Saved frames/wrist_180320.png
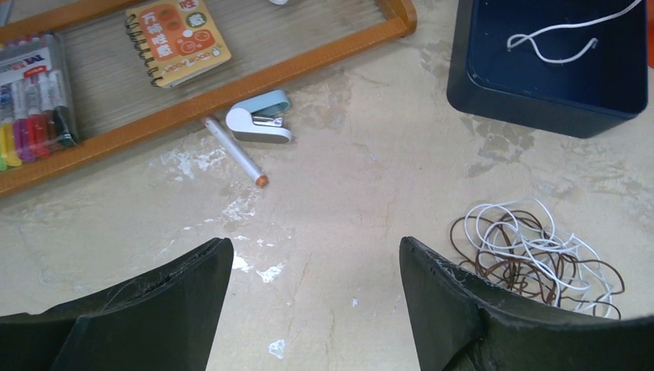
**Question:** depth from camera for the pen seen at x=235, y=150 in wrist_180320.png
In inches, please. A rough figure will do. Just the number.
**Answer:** 13

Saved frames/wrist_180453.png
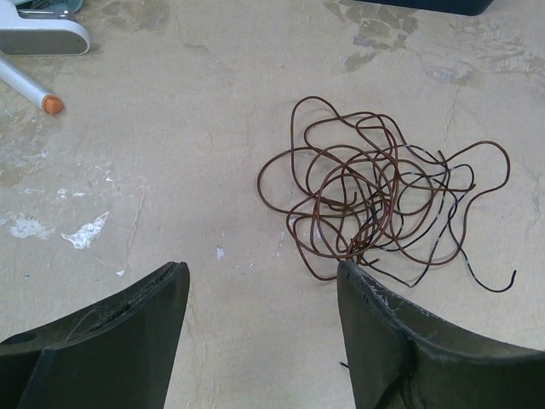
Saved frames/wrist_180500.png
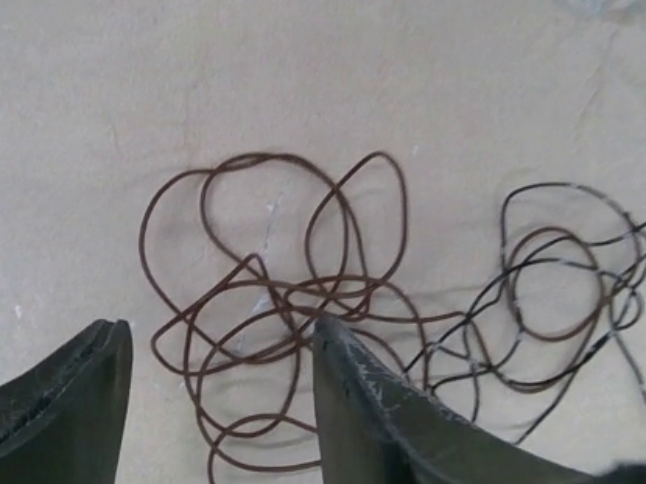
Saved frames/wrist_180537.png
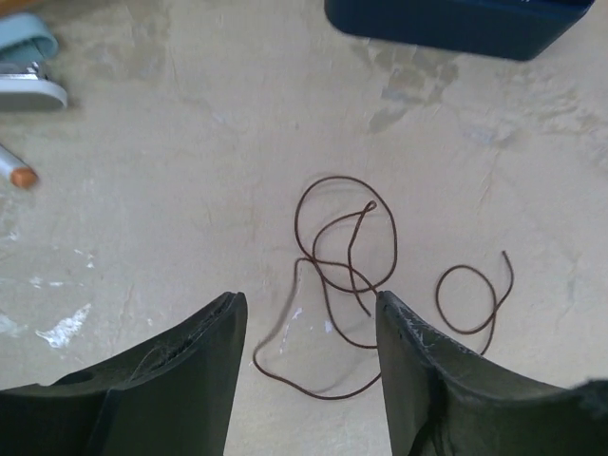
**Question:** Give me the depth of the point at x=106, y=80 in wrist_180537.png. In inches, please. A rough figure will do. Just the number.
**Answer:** 11

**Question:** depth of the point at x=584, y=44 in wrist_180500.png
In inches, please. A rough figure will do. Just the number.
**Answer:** 12

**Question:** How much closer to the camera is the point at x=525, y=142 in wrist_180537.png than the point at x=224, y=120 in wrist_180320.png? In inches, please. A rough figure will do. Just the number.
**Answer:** 2

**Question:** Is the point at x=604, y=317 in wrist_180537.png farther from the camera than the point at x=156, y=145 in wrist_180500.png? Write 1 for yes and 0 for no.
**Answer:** 1

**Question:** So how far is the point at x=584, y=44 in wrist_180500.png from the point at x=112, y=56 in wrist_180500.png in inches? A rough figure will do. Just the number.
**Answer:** 8

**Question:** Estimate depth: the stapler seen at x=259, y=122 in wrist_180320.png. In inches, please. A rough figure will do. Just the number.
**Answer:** 13

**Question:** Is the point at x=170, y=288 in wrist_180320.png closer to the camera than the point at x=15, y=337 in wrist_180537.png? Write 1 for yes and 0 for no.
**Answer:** 1

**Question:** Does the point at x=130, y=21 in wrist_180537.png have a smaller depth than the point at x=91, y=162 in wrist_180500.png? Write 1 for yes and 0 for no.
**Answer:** 0

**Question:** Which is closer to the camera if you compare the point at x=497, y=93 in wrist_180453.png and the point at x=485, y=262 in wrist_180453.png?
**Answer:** point at x=485, y=262 in wrist_180453.png

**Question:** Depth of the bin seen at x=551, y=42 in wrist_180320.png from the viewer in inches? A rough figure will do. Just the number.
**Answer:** 16

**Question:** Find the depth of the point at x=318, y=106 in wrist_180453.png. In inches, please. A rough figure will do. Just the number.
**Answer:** 11

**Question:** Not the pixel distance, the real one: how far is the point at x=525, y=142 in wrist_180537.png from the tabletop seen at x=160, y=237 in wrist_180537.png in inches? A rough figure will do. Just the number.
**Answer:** 11

